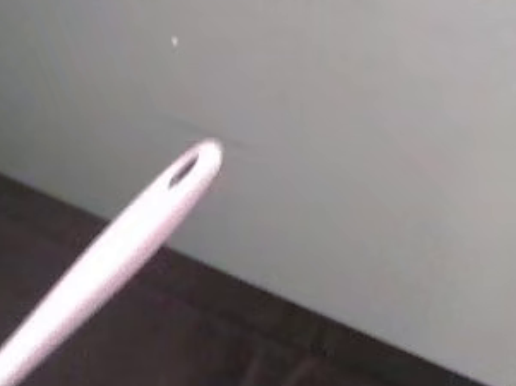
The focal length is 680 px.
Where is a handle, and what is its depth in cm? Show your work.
Position in the image: (160, 208)
Edge pixels: (39, 302), (71, 333)
Apparent size = √((71 − 39)² + (333 − 302)²) = 45 px
Real size ≈ 1.0 cm
Distance = focal length × real size / apparent size = 680 × 1.0 / 45 = 15.1 cm
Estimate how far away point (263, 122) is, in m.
0.73
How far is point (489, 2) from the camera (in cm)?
60.2
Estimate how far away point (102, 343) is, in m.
0.36
